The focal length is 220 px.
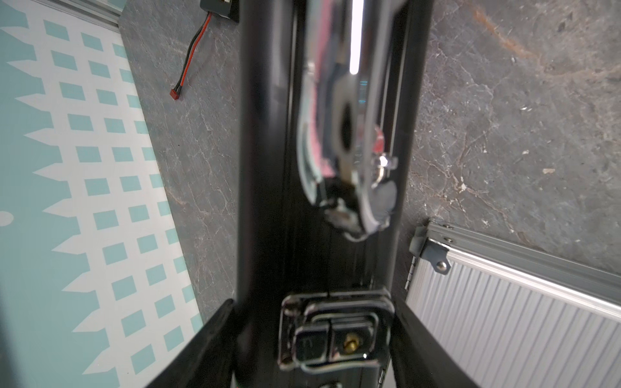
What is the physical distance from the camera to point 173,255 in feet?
1.52

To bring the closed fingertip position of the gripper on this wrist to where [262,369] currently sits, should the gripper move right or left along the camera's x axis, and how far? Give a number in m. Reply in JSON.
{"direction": "left", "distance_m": 0.018}

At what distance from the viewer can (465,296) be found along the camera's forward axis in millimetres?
148

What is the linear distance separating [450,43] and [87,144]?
0.59m

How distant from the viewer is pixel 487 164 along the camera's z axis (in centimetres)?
18.3

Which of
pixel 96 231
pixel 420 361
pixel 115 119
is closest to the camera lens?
pixel 420 361

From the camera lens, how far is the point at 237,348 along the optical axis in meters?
0.08

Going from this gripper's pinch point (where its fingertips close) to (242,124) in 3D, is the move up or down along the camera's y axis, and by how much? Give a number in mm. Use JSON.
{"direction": "up", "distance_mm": 68}

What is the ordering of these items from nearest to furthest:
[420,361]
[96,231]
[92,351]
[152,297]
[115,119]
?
[420,361]
[92,351]
[96,231]
[152,297]
[115,119]

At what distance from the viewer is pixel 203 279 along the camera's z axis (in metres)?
0.41

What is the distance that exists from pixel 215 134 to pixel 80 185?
268 mm

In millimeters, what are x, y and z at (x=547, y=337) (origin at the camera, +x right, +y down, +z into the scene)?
(140, 84, 129)

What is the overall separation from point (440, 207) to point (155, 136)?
1.699ft

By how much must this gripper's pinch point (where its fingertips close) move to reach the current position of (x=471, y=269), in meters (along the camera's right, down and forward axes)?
(0.104, 0.000, 0.049)

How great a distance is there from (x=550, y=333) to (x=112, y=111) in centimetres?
69.3

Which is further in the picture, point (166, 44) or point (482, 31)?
point (166, 44)

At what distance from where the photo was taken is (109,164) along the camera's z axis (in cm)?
42.5

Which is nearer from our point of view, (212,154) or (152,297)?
(212,154)

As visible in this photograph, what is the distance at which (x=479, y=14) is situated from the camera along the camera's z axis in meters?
0.17

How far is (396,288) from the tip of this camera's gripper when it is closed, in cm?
16.9

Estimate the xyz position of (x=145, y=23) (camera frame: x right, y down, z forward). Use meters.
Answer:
(-0.327, -0.300, 0.420)

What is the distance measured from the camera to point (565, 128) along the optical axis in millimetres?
158

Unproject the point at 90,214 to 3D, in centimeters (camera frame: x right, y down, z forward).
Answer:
(-39.6, 4.4, 38.3)

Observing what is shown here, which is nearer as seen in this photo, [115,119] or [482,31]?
[482,31]

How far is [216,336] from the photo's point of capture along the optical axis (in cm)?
7.3

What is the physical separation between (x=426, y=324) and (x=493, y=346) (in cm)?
3.9

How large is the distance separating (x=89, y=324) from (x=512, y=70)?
2.008 ft
